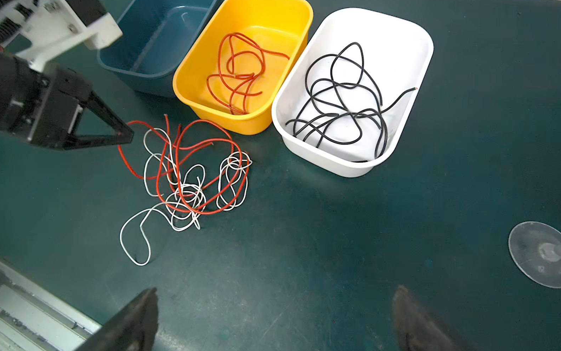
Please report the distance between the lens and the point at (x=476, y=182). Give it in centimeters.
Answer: 33.7 cm
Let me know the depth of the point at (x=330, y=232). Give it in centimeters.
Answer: 32.3 cm
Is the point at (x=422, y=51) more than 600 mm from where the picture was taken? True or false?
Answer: False
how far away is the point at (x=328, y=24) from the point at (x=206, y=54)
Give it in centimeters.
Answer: 21.0 cm
